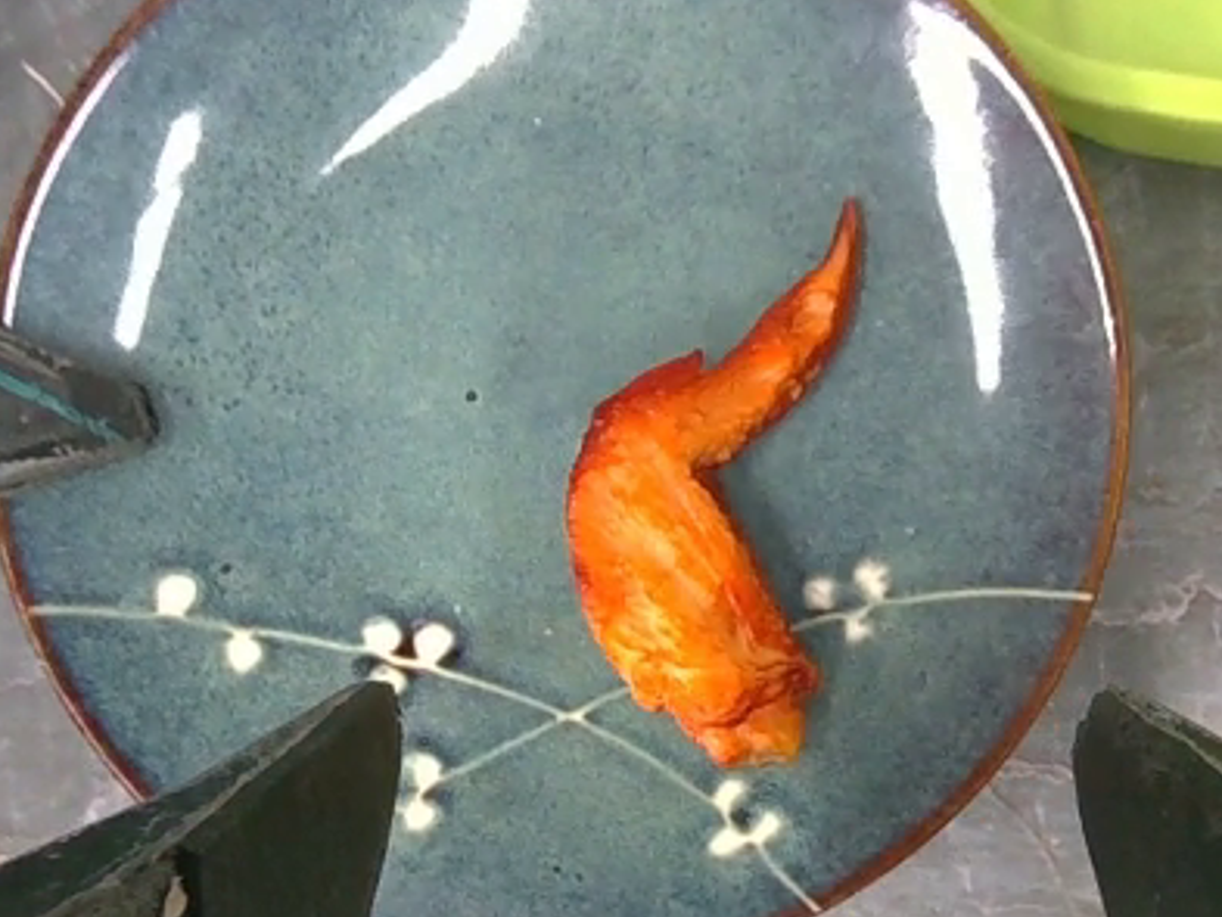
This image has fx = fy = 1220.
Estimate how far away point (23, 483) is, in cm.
21.9
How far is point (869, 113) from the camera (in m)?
0.225
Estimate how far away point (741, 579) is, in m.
0.223
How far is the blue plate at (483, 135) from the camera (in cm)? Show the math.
True span ~ 20.9 cm
Edges: (83, 87), (1041, 701)
Apparent span = sqrt((1041 - 83)**2 + (701 - 87)**2) = 1138 px
Depth = focal length * true span / apparent span = 1220 * 20.9 / 1138 = 22.4 cm
